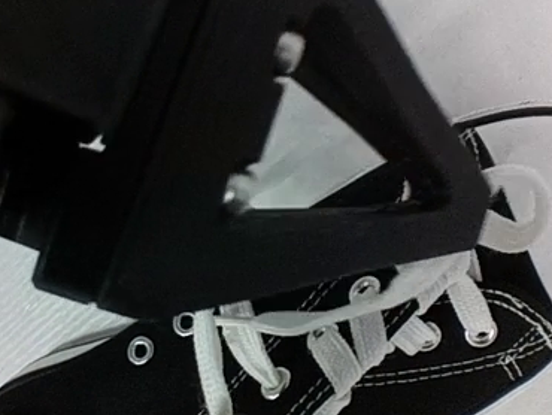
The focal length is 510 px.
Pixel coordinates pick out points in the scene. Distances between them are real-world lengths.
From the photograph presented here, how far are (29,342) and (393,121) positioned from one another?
0.175 metres

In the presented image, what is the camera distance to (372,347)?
0.408 feet

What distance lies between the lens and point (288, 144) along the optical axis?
7.39 inches

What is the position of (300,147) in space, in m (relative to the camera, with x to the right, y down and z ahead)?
(0.009, -0.022, 0.187)

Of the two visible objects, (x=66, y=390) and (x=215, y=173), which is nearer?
(x=215, y=173)

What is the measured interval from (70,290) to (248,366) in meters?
0.076

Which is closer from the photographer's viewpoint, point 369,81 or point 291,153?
point 369,81

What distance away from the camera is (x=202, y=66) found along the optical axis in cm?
6.2

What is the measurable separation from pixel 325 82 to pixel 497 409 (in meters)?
0.141

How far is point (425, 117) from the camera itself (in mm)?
93

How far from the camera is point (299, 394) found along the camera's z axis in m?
0.124

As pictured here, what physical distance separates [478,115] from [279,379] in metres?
0.120

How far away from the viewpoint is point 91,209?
6.0 cm

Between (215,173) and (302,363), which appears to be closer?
(215,173)

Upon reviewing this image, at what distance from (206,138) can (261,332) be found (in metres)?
0.076

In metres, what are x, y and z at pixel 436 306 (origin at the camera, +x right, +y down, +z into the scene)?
(0.046, 0.029, 0.142)

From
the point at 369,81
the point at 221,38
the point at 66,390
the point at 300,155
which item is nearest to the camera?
the point at 221,38

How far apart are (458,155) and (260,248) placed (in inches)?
1.97

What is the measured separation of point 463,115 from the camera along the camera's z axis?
7.12 inches

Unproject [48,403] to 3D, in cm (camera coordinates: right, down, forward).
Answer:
(-7.3, 6.6, 15.0)

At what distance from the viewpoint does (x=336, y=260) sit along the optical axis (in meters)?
0.086

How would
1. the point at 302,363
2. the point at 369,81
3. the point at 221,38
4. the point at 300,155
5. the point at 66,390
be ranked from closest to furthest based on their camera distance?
the point at 221,38 < the point at 369,81 < the point at 302,363 < the point at 66,390 < the point at 300,155

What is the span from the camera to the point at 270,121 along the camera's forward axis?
71mm
